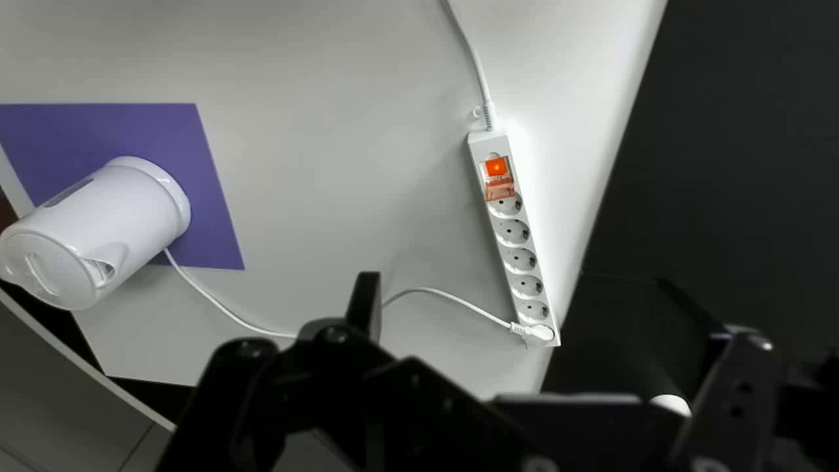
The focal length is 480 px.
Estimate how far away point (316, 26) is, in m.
0.53
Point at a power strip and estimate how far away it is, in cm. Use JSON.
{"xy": [490, 151], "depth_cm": 54.0}
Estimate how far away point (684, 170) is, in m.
0.56
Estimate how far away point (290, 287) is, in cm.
75.6
